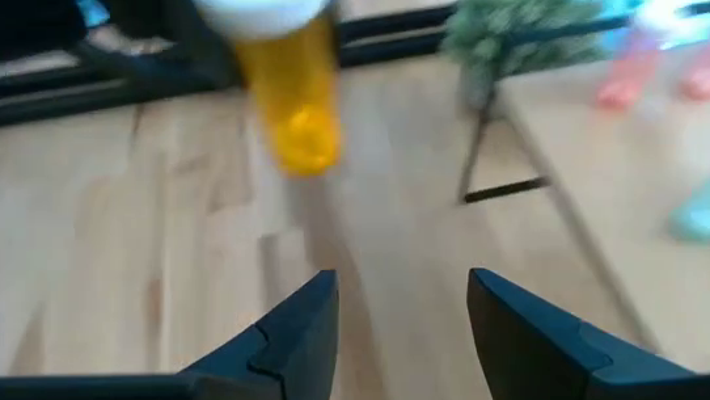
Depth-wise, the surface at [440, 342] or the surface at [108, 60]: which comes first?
the surface at [440, 342]
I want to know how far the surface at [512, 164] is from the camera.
44.3 cm
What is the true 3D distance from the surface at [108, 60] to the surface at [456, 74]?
39.9 cm
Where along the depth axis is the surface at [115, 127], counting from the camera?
50.4 cm
